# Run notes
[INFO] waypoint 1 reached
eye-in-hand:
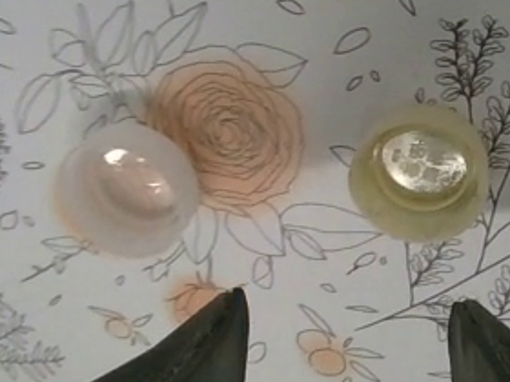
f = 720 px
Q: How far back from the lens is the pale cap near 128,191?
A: 7.5in.
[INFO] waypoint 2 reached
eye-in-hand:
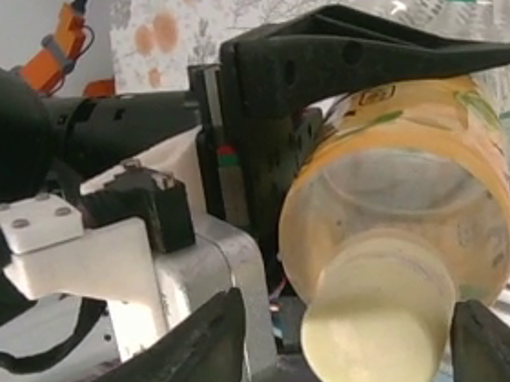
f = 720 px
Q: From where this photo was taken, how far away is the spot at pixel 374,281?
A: 5.6in.
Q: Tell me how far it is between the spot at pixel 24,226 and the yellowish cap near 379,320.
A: 3.0in.
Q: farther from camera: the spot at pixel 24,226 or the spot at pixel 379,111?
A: The spot at pixel 379,111.
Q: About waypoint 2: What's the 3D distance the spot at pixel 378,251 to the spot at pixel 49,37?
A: 29.9in.
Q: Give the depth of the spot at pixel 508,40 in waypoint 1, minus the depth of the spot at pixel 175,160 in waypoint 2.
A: -2.5in.
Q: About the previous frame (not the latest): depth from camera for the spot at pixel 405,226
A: 6.2in.
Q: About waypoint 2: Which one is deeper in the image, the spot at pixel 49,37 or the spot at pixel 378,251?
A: The spot at pixel 49,37.
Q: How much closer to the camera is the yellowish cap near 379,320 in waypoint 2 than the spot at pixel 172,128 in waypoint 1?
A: 1.5in.
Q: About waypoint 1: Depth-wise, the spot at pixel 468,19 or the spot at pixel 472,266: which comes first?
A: The spot at pixel 468,19.
